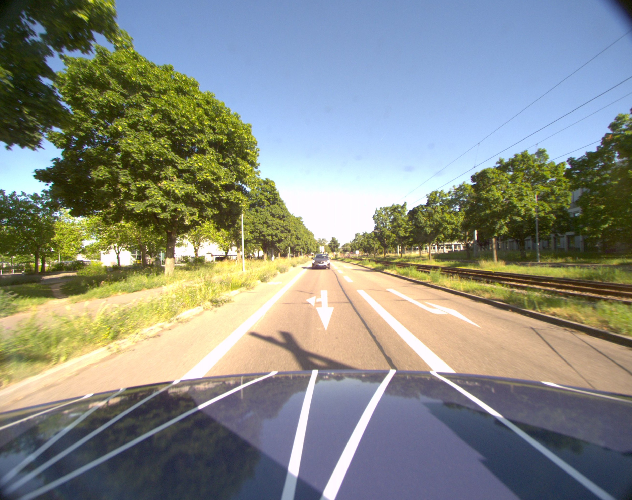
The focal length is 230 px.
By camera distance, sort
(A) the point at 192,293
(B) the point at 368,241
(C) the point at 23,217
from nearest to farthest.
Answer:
(A) the point at 192,293
(C) the point at 23,217
(B) the point at 368,241

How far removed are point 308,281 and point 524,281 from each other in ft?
40.0

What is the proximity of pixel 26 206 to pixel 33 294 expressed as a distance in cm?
2439

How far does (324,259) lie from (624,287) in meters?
18.6

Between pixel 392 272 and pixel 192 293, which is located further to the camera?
pixel 392 272

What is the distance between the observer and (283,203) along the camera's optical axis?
35.8m

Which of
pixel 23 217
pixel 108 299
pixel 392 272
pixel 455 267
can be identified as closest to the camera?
pixel 108 299

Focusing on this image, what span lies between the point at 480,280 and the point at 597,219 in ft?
62.5

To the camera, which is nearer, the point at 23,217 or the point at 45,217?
the point at 23,217

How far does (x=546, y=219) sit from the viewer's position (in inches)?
1073

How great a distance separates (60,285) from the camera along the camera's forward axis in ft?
57.6

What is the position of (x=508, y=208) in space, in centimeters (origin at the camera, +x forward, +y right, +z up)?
(1843, 1533, 329)

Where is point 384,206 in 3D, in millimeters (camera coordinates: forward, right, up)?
(53745, 15836, 9955)

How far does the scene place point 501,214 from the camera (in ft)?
60.3

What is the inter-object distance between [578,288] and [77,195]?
79.5 ft

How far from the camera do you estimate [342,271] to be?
1979 centimetres

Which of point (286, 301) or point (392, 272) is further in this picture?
point (392, 272)

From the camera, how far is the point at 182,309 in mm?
5918

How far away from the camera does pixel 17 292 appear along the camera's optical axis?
41.4ft

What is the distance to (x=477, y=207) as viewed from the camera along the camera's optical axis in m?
20.3

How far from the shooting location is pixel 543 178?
29878 millimetres

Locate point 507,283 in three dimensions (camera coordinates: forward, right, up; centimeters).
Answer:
(1221, 1019, -180)

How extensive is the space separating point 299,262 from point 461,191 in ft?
117
